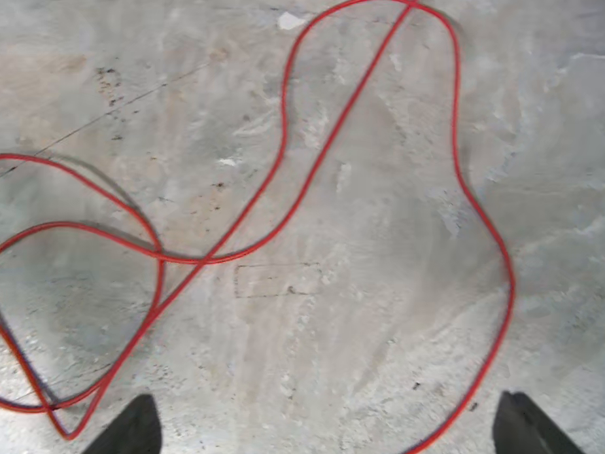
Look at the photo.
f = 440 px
**Compare the depth of the surface at <93, 136> and the surface at <371, 452>; which is closer to the camera?**
the surface at <371, 452>

**distance from camera to the surface at <182, 415>? Measure in metres.**
0.283 m

**Checking: how far is the surface at <184, 326> from my camera right now? Measure in metres.**
0.291 m

**Q: distance between the surface at <482, 328> and the surface at <157, 145>? Measure in metres.**
0.243 m

